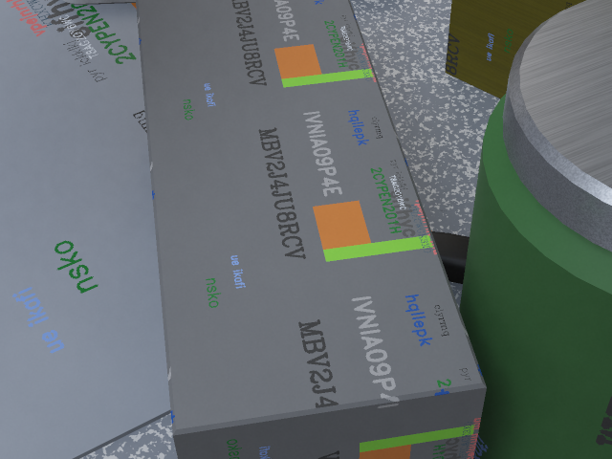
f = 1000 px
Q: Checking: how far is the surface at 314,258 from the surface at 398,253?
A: 2.0 centimetres
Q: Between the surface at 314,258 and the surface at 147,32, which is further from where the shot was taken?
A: The surface at 147,32
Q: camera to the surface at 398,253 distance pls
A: 23.8 centimetres
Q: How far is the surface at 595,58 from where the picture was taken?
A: 21.2 centimetres
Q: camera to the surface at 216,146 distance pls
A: 26.6 centimetres
